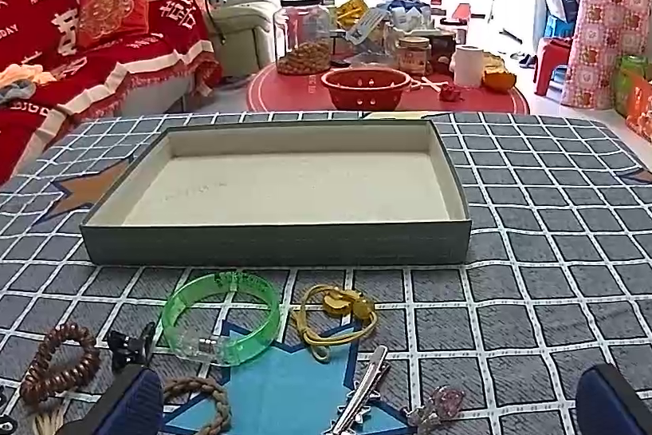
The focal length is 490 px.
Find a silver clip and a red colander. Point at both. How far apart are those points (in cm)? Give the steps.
Silver clip: pixel (360, 400), depth ≈ 23.4 cm
Red colander: pixel (369, 89), depth ≈ 90.0 cm
Gap in the image plane ≈ 34.8 cm
Depth gap = 90.0 − 23.4 = 66.6 cm
Straight-line distance = √(gap in the image plane² + depth gap²) = √(34.8² + 66.6²) = 75.1 cm
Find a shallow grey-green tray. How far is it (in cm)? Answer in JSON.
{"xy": [369, 191], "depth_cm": 43.4}
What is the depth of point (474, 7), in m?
4.478
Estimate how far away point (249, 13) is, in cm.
240.9
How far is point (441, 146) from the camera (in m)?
0.448
